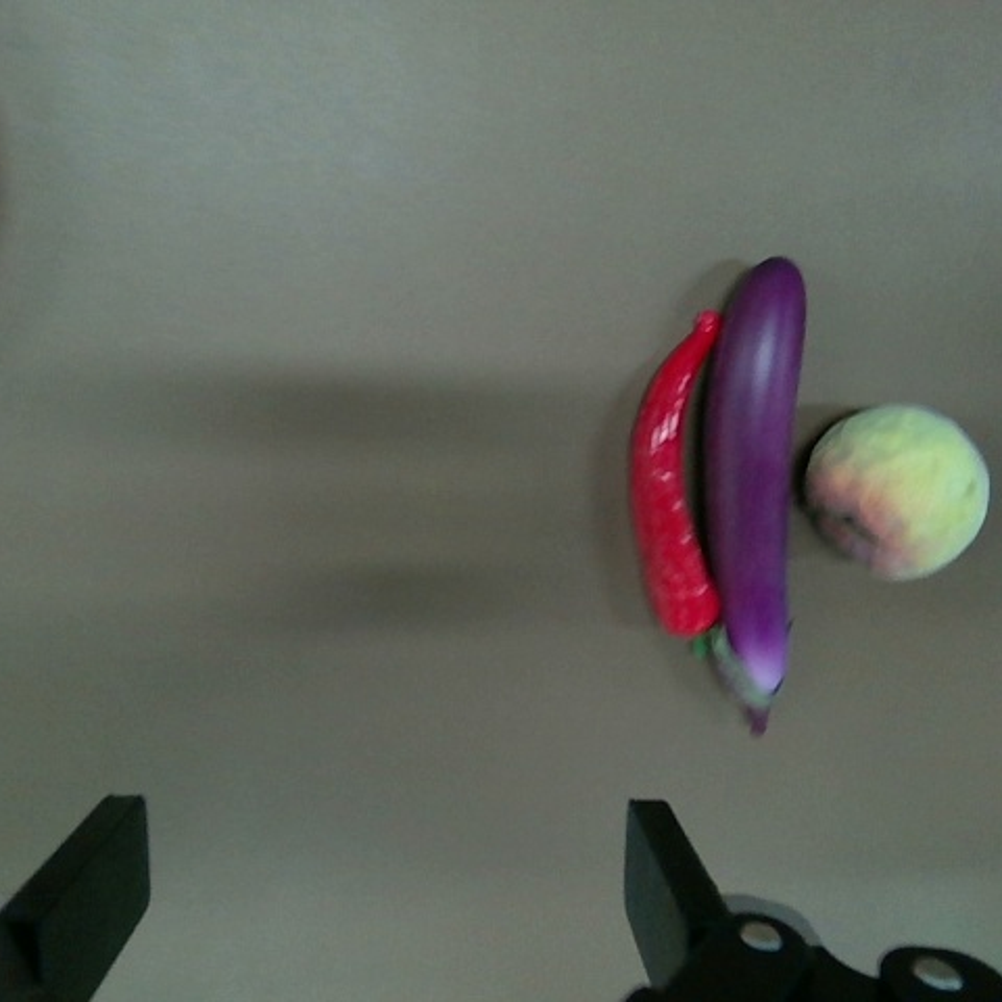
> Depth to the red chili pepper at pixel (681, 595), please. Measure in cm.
approximately 40.0 centimetres
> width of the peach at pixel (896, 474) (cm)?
approximately 7.8 centimetres
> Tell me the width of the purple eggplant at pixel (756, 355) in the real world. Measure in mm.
approximately 38 millimetres
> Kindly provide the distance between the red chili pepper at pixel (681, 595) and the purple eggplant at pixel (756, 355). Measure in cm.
approximately 12.1 centimetres
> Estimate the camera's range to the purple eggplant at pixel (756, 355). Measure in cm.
approximately 35.6 centimetres
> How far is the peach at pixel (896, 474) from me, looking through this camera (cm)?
approximately 35.7 centimetres
